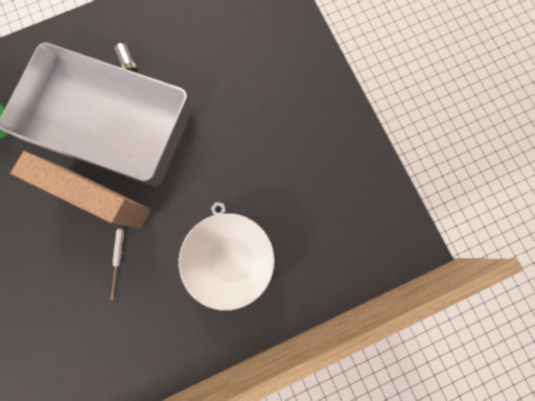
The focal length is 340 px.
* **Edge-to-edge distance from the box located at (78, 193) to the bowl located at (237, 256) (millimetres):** 113 millimetres
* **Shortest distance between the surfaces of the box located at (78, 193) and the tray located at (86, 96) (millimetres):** 28 millimetres
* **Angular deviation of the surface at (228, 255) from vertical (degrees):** 90°
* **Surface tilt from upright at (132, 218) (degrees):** 0°
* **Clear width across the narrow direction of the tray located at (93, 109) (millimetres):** 203 millimetres
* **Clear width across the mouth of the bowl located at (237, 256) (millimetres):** 173 millimetres
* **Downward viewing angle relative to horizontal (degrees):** 81°
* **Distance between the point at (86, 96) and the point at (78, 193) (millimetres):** 292 millimetres
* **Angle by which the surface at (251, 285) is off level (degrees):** 54°
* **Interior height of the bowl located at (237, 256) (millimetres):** 75 millimetres
